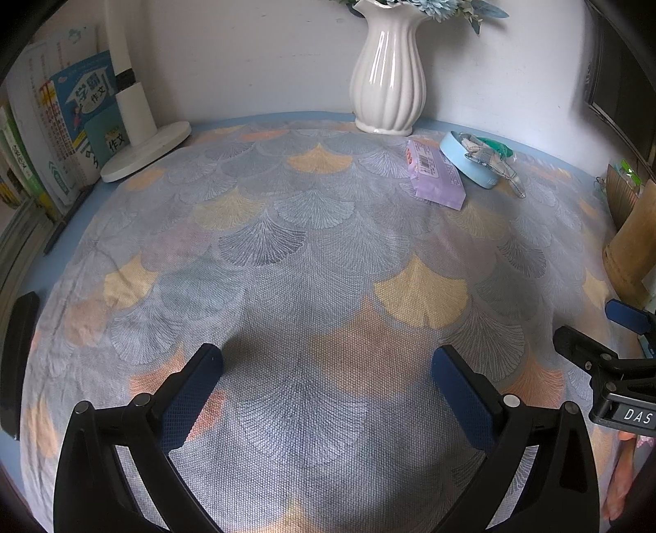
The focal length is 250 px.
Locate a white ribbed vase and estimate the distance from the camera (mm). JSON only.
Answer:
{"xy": [388, 82], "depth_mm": 202}

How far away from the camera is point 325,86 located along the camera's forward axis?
29.9cm

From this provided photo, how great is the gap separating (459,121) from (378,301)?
390 millimetres

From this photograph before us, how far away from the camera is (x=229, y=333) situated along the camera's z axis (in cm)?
11.7

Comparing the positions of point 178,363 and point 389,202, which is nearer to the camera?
point 178,363

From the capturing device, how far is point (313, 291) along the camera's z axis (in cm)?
13.2

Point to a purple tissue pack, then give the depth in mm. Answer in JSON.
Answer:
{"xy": [435, 174], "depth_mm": 168}

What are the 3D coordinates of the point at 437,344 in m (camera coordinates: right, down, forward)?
(0.056, 0.036, 0.114)

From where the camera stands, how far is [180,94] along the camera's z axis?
281 millimetres

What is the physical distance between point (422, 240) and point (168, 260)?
6.64 inches

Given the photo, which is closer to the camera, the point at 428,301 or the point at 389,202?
the point at 428,301

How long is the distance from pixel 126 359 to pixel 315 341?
0.110m

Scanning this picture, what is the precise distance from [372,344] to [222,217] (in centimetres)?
13.2

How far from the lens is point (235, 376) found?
10.4 cm

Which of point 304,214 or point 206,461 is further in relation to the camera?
point 304,214

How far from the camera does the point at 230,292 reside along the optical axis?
0.430ft

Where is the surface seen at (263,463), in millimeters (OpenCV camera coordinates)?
(-26, 80, 81)

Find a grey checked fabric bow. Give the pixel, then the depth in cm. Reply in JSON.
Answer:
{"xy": [488, 158], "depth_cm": 14.6}

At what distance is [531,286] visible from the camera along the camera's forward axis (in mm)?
133

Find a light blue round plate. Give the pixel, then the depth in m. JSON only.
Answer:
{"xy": [468, 164], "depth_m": 0.174}

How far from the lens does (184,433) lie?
0.064 metres
